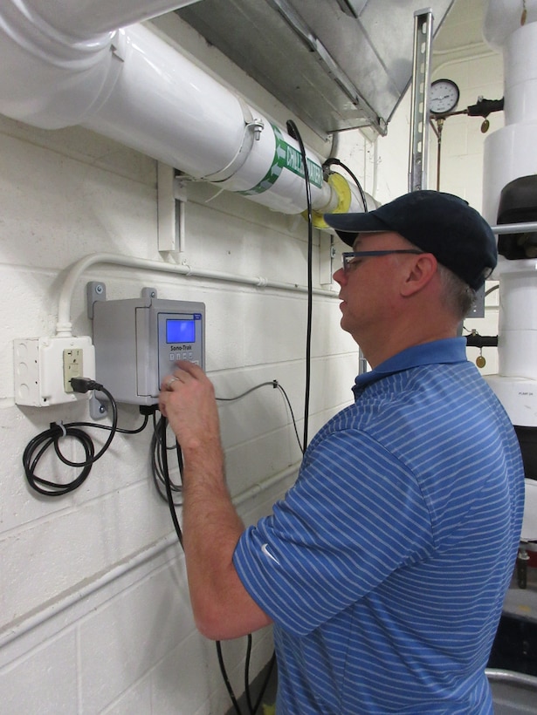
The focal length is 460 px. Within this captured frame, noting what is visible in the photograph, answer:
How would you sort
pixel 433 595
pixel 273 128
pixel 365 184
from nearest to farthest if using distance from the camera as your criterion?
1. pixel 433 595
2. pixel 273 128
3. pixel 365 184

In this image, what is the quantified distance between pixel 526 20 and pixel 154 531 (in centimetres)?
163

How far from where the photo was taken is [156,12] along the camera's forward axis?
512 millimetres

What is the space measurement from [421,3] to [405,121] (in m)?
1.45

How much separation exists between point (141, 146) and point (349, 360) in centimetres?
146

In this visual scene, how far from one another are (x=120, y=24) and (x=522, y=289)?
1.19 m

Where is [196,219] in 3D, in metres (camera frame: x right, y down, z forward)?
(-0.18, -0.34, 1.15)

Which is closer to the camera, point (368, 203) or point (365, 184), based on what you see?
point (368, 203)

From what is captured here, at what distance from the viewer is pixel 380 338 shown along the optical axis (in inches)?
34.2

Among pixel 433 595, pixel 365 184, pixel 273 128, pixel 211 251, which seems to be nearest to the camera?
pixel 433 595

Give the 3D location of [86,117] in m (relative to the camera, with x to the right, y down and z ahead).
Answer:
(-0.26, -0.34, 0.66)

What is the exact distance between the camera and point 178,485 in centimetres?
111

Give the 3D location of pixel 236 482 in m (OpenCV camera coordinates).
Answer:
(-0.09, 0.36, 1.34)

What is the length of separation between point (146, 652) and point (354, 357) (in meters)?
1.45

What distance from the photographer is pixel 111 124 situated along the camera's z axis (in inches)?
28.1

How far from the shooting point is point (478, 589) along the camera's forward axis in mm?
699

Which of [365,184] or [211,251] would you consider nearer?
[211,251]

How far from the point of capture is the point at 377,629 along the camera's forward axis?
72 cm

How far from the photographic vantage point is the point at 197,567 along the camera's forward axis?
69 centimetres

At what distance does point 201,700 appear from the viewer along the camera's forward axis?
1215 millimetres

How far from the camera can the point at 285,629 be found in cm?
64

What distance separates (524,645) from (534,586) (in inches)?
7.2

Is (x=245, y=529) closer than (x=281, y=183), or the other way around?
(x=245, y=529)
